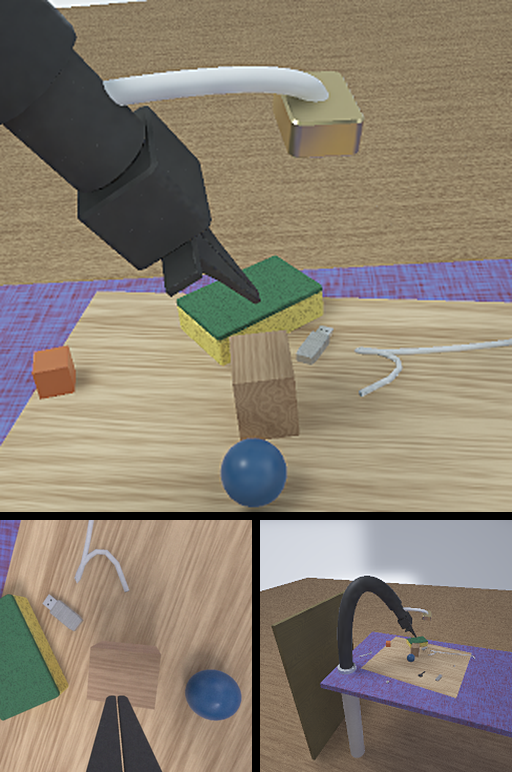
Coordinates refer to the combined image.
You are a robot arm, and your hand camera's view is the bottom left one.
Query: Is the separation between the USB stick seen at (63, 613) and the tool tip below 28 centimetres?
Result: yep
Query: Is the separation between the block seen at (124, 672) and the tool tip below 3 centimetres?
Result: nope
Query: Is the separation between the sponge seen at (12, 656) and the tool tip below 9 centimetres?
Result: nope
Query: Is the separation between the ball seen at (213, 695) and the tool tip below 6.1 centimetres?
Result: nope
